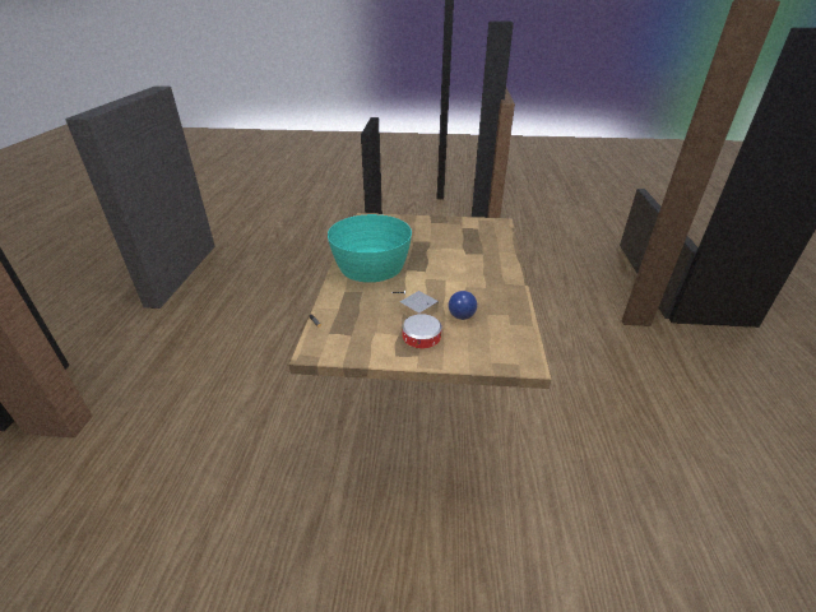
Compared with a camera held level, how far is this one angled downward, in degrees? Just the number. 36
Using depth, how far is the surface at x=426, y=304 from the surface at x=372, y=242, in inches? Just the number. 14
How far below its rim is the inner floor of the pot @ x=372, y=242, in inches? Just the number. 4
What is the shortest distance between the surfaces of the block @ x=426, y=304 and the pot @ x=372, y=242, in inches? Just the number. 4
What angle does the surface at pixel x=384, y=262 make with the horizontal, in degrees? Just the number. 79
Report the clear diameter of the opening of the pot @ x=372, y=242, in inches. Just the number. 9
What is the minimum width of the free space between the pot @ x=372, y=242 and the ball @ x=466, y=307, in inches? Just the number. 7
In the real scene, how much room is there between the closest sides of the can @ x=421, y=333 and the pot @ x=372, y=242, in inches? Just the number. 7
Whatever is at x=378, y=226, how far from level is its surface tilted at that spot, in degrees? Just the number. 79
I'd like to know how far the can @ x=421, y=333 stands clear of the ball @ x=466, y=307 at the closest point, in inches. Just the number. 2
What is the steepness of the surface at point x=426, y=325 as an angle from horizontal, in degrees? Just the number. 0
